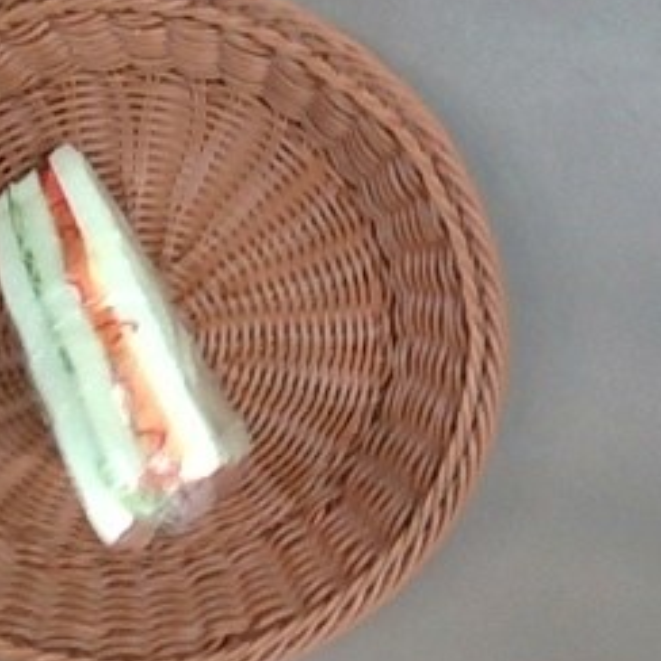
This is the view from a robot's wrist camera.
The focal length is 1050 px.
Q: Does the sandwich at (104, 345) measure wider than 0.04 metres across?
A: Yep.
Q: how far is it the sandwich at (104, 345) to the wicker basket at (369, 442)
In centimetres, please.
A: Around 15 centimetres.
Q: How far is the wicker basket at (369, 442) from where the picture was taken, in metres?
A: Around 0.46 metres.
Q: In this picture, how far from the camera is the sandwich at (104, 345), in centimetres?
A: Around 36 centimetres.
